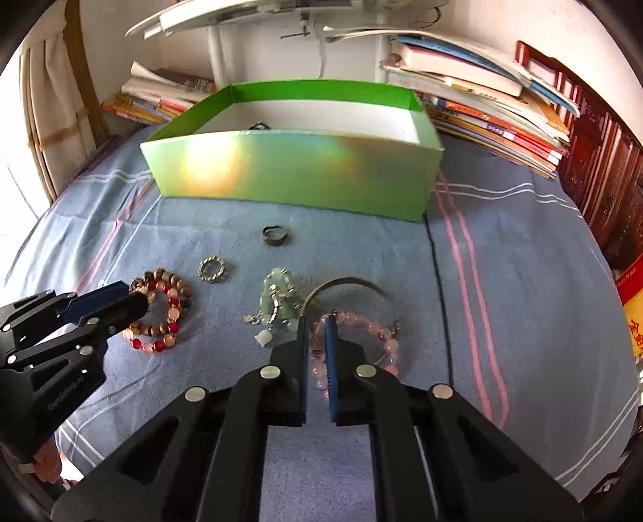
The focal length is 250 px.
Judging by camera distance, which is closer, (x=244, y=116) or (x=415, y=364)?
(x=415, y=364)

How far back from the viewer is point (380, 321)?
14.9 centimetres

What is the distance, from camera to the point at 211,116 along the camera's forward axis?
28.3cm

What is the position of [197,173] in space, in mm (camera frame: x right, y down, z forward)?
(-113, -82, 202)

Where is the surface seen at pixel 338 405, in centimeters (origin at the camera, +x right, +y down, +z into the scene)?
(0.6, 4.4, 6.6)

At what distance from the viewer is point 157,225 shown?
0.213 m

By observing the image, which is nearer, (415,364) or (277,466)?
(277,466)

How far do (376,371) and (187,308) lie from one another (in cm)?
13.9

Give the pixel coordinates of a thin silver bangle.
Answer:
(350, 280)

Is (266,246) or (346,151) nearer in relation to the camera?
(346,151)

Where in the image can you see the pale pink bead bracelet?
[382, 336]

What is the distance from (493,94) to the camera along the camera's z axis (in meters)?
0.208

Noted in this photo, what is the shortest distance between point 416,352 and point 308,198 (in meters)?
0.146

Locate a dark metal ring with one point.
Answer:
[275,234]

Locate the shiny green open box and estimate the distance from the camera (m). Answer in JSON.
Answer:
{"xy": [298, 176], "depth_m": 0.188}

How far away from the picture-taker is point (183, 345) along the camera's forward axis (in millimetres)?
140

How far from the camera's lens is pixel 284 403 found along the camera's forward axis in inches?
2.64

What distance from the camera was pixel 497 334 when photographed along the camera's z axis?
0.135 metres

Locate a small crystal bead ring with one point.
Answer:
(212,270)

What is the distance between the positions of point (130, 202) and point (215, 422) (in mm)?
299

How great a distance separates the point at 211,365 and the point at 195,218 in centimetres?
14.2

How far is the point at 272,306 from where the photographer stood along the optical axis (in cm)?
15.3
